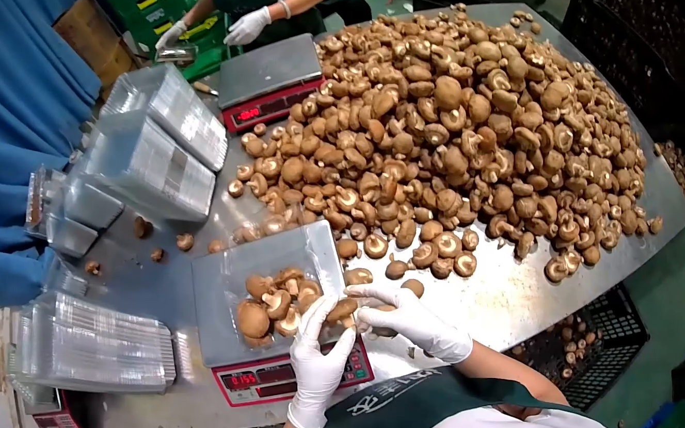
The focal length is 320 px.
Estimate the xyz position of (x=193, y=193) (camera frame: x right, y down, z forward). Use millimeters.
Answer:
(-338, -49, 664)

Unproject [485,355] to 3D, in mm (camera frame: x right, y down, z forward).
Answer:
(189, 183, 355)

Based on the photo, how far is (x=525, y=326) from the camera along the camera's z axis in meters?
0.54

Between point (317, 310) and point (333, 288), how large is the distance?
15.2cm

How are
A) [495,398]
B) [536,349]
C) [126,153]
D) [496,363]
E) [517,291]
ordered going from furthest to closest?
1. [536,349]
2. [517,291]
3. [126,153]
4. [496,363]
5. [495,398]

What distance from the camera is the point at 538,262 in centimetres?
58.8

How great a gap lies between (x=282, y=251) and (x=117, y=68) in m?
1.65

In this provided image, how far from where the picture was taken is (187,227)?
76.8 centimetres

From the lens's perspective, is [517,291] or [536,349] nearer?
[517,291]

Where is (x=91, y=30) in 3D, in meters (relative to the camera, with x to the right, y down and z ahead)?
(-1.392, -1.066, 1.131)

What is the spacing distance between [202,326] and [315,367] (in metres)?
0.29

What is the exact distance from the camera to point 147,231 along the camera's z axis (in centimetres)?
76.8

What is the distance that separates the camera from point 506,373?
13.45 inches

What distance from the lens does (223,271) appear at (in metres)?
0.53

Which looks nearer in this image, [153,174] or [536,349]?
[153,174]

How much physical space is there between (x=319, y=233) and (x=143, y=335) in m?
0.43

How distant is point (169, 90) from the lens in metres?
0.53

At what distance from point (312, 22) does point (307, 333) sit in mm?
1032

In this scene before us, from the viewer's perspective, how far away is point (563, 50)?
857 mm

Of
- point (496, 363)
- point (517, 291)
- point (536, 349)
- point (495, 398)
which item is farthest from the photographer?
point (536, 349)

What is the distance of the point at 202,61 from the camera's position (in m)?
1.44

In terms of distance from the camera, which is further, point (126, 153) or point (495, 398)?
point (126, 153)

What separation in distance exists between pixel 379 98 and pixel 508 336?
0.54 m
